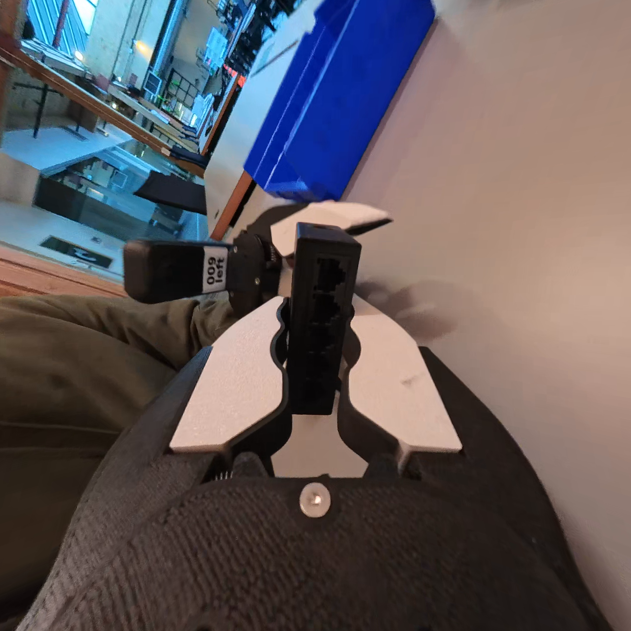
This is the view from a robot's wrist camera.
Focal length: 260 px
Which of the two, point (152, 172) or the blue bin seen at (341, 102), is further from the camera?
The farther one is point (152, 172).

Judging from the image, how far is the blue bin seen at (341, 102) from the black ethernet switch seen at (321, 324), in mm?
349mm or so.

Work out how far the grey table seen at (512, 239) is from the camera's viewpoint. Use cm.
The depth is 18.9cm.

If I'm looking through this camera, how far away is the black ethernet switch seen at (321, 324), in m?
Maybe 0.110m.

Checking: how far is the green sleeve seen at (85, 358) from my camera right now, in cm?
Estimated at 35.2cm.

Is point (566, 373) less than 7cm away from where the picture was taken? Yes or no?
No

